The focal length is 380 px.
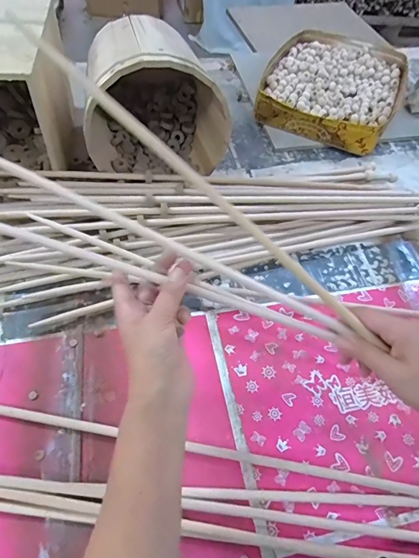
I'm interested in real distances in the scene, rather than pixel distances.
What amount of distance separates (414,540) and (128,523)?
33.1 cm

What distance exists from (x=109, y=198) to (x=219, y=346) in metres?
0.280

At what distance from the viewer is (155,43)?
1.825 ft

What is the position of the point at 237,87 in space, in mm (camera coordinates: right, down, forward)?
(65, -450, 891)

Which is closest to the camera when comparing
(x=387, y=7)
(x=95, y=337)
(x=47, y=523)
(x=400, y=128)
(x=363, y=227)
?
(x=47, y=523)

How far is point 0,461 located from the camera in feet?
1.370

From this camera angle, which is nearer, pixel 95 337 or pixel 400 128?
pixel 95 337

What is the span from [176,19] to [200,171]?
84.89 inches

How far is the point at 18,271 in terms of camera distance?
1.845ft

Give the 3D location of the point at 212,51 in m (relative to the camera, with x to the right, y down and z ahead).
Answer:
(0.019, -1.319, 2.190)

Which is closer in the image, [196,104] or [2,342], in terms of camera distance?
[2,342]

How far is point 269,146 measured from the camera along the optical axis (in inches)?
30.81

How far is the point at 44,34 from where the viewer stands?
0.572 m

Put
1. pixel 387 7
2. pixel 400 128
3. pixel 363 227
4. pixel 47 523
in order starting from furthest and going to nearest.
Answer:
pixel 387 7, pixel 400 128, pixel 363 227, pixel 47 523

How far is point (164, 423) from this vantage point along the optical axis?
31.1 centimetres

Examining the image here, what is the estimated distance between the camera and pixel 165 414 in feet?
1.028

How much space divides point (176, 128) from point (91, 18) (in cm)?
206.9

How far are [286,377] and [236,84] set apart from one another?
71.3 centimetres

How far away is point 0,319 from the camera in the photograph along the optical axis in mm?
522

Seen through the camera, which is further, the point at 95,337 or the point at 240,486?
the point at 95,337

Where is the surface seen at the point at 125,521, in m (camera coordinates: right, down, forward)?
(-0.060, 0.175, 0.272)

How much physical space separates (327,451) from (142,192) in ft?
1.462

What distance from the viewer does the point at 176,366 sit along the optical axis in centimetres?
33.1
